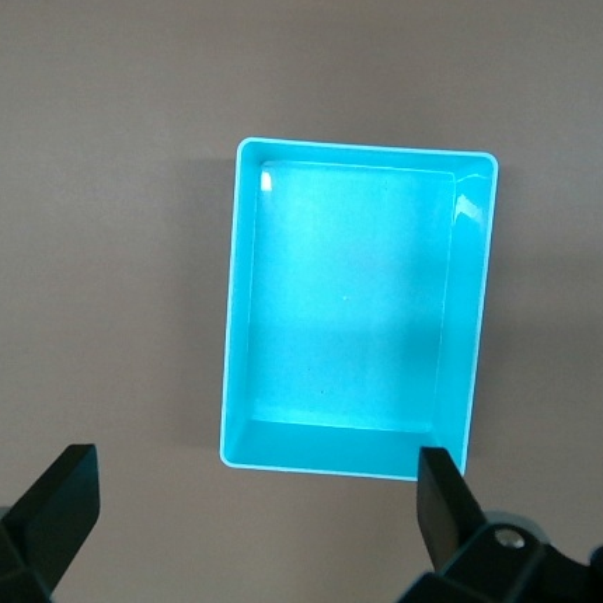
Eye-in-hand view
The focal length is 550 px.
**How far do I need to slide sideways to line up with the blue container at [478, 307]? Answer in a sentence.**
The arm's lateral step to align the jaws with the blue container at [478, 307] is 0.189 metres right.

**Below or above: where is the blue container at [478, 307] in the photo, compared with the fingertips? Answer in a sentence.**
The blue container at [478, 307] appears above the fingertips in the photo.

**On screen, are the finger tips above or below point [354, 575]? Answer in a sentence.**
The finger tips appear above point [354, 575] in the picture.

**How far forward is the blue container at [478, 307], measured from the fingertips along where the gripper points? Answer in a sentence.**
The blue container at [478, 307] lies ahead of the gripper tips, along the gripper axis, by 0.358 metres.

